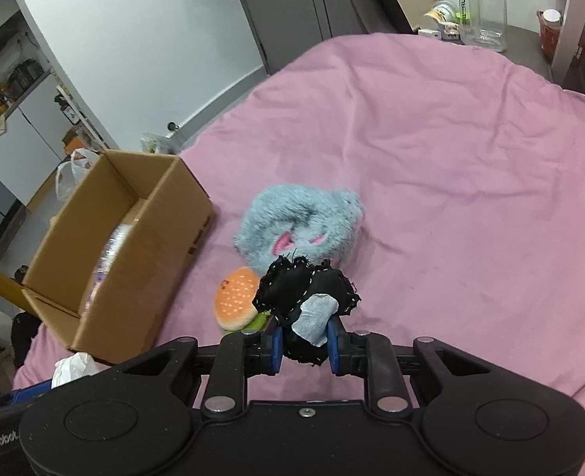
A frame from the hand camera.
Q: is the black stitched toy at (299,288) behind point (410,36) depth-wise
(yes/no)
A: No
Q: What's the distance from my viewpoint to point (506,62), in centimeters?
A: 32.3 centimeters
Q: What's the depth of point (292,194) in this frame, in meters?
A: 0.212 meters
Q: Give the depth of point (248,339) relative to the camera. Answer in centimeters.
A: 9.4 centimeters
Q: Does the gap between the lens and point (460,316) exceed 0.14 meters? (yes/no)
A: Yes
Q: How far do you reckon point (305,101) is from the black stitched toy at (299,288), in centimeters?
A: 34.8 centimeters
